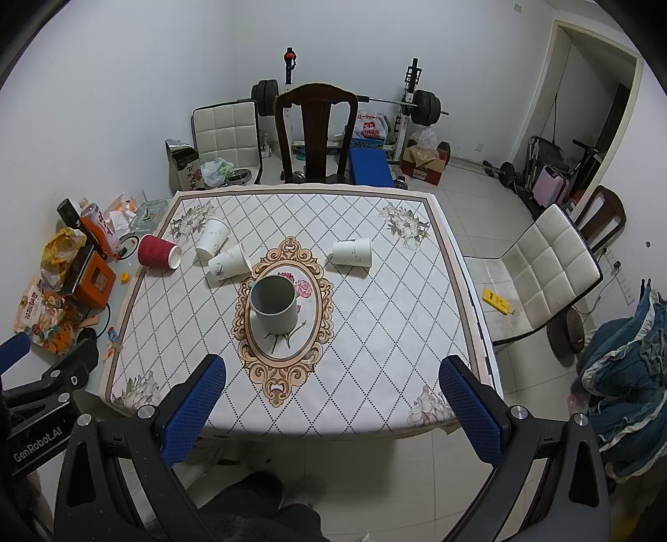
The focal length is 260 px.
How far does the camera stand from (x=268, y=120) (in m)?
1.952

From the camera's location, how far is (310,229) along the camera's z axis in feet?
2.223

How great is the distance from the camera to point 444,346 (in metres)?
0.511

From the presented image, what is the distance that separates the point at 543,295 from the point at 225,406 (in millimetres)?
1166

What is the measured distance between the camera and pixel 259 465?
86.3cm

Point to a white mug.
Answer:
(275, 305)

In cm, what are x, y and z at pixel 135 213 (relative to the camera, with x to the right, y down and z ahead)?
(-67.6, -24.2, 67.0)

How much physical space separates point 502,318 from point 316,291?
81.2cm

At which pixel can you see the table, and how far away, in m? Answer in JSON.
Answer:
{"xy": [375, 334], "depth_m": 0.523}

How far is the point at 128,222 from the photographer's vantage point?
649 millimetres

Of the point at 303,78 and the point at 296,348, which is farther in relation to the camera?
the point at 303,78

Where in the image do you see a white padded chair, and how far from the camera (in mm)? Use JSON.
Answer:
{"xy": [546, 271], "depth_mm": 791}

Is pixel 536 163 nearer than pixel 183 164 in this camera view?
No

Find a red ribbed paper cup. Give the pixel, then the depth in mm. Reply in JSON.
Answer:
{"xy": [159, 251], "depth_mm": 534}

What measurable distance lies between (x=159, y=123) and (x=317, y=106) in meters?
0.792

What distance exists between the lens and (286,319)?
460 millimetres

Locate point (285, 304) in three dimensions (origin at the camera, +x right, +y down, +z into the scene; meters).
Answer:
(-0.090, 0.040, 0.491)

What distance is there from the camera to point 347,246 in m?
0.574

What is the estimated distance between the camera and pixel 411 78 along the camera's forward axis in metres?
1.498

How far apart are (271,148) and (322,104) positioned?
54.92 inches

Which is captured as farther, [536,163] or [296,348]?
[536,163]
